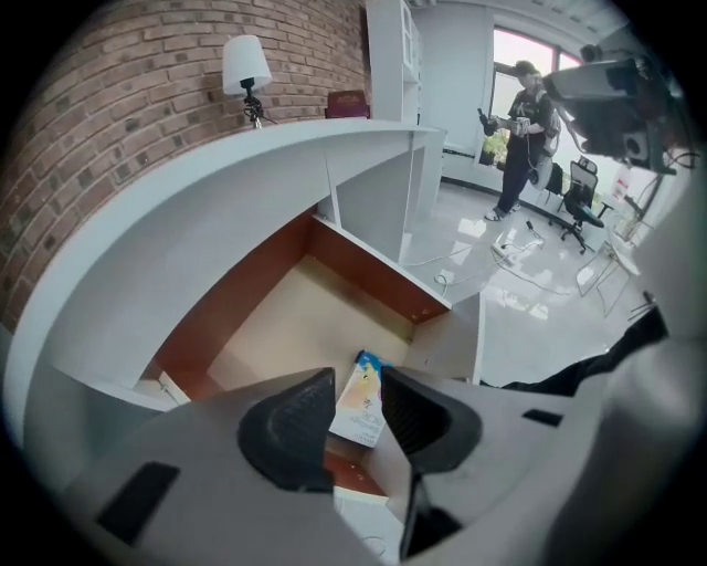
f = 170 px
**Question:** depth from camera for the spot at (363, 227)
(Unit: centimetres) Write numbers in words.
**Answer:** Eighty-four centimetres

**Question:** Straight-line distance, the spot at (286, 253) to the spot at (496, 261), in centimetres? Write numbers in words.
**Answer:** One hundred thirty-six centimetres

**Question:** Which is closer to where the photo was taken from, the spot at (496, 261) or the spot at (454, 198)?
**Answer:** The spot at (496, 261)

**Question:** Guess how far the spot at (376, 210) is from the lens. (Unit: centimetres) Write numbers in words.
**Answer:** Seventy-five centimetres

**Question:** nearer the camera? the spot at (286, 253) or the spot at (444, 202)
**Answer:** The spot at (286, 253)

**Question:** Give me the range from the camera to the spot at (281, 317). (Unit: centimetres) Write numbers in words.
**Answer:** Twenty-six centimetres

